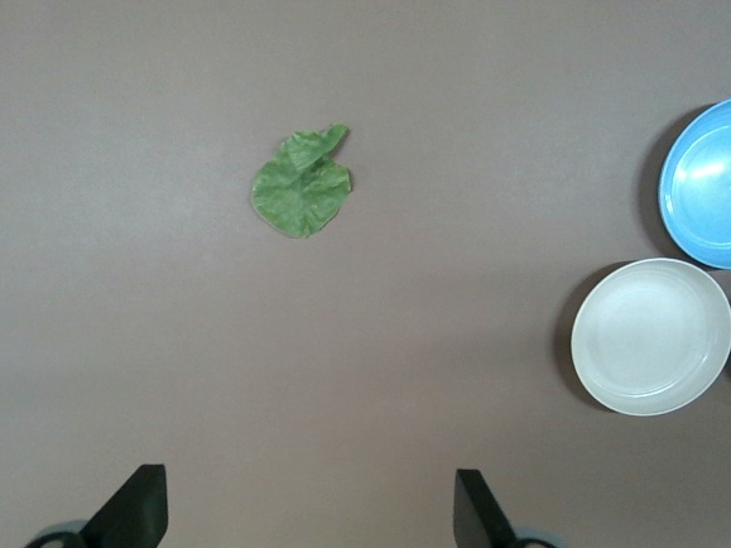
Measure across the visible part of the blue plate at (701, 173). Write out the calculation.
Physical span ≈ 16.6 cm
Edge pixels: (700, 115), (700, 260)
Span in pixels = 260 - 115 = 145 px
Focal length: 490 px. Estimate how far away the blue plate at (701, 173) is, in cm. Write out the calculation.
Depth = focal length · physical span / span in pixels = 490 · 16.6 / 145 = 56.1 cm
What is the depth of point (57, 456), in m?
0.644
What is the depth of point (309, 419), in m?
0.636
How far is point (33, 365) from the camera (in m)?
0.623
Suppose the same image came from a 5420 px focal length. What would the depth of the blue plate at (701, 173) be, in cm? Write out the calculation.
Depth = focal length · physical span / span in pixels = 5420 · 16.6 / 145 = 620.5 cm
